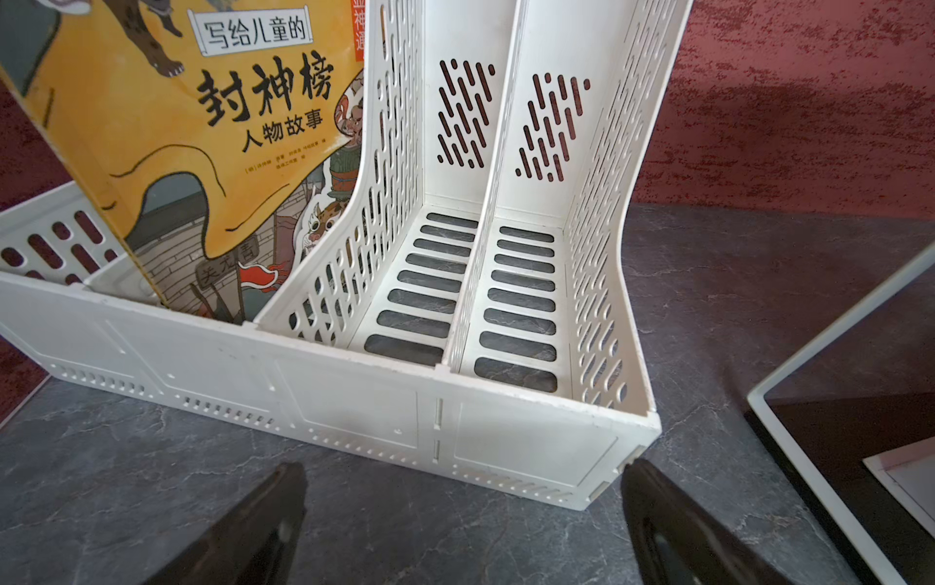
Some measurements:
- the white perforated file rack at <368, 342> along-axis distance ahead of gripper (inches): 5.3
- sideways move to the white perforated file rack at <368, 342> (inches; count right as positive): -2.7
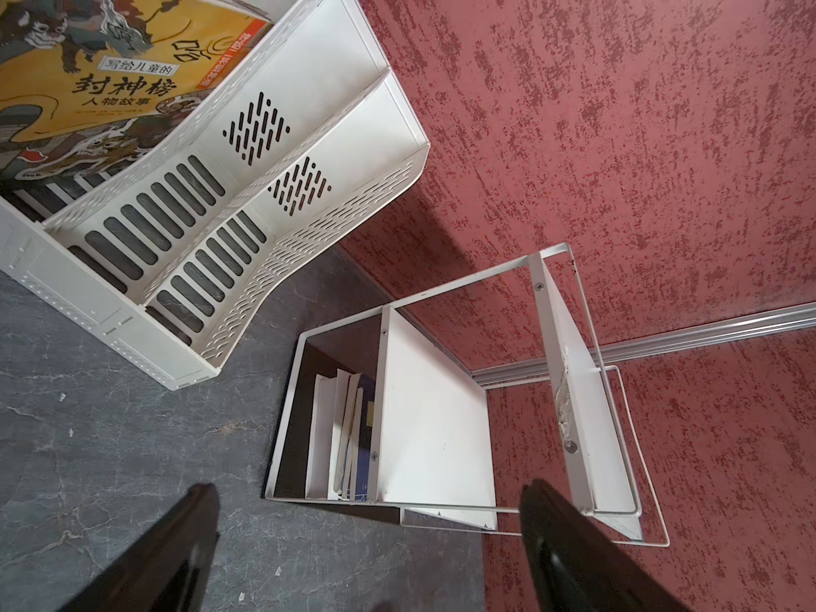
- the white perforated file rack at <161, 258> along-axis distance ahead of gripper (inches): 11.9
- sideways move to the white perforated file rack at <161, 258> (inches; positive means right): -9.2
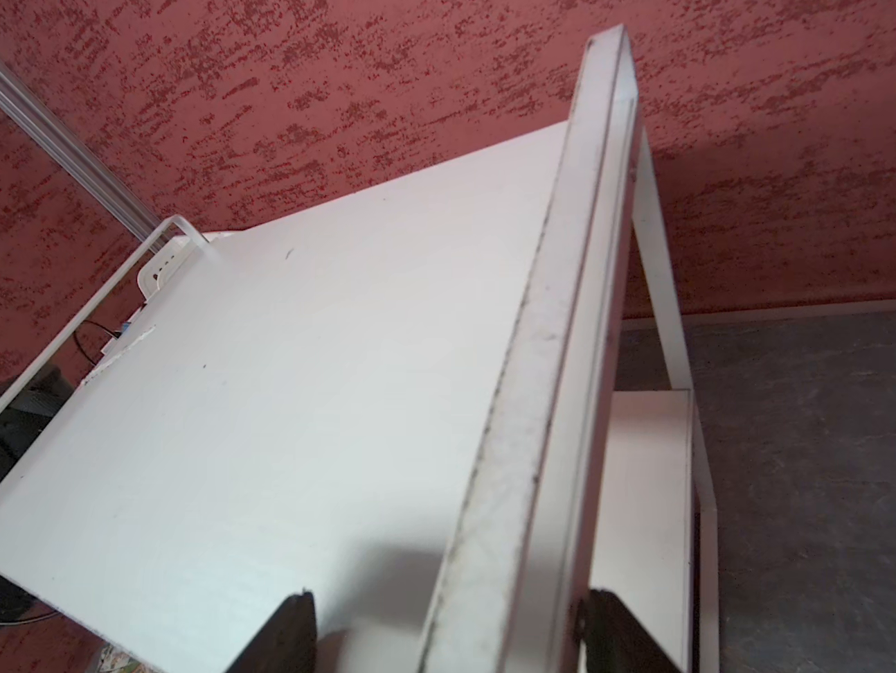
- the white board at <254, 463> along-axis distance ahead of gripper (inches): 1.9
- sideways move to the white board at <254, 463> (inches; count right as positive): -2.3
